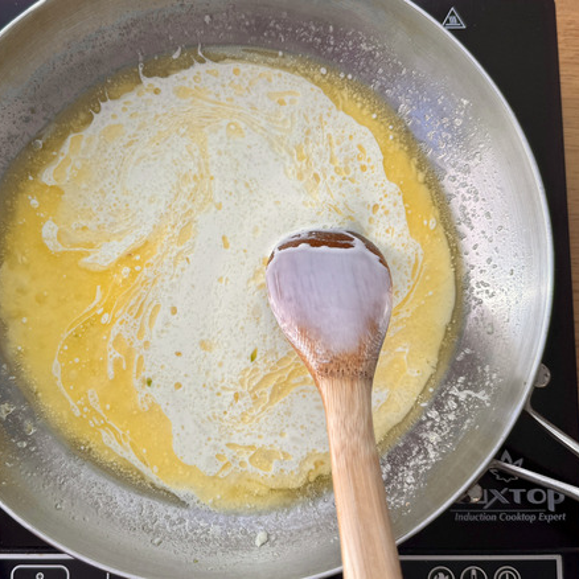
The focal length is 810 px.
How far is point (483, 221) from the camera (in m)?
0.37
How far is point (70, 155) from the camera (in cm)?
38.3
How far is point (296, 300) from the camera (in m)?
0.33
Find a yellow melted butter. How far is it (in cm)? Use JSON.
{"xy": [205, 255], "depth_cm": 37.1}
